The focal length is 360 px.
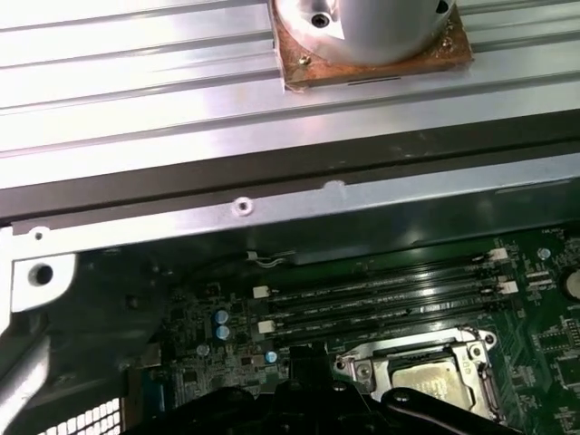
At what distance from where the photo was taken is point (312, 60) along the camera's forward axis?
291mm

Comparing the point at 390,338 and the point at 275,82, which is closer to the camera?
the point at 390,338

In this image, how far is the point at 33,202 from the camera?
0.289ft

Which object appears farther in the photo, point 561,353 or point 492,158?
point 561,353

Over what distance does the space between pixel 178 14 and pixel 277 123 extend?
13.8cm

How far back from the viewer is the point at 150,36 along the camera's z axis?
30.3 centimetres

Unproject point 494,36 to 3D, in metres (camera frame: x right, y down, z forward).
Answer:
(0.174, -0.156, 0.301)

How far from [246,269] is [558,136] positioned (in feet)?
0.550

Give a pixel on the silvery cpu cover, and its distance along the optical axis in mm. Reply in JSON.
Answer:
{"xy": [412, 348], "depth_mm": 218}

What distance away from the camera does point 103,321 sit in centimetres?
12.5

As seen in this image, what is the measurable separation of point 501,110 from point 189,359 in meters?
0.292

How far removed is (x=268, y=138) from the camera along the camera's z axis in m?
0.277

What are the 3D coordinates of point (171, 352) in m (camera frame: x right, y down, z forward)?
(-0.071, 0.081, 0.219)

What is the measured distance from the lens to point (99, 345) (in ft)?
0.419

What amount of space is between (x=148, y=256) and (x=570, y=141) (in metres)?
0.149

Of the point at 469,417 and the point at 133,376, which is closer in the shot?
the point at 469,417

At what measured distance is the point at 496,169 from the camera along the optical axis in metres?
0.091

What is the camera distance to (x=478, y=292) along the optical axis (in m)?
0.225
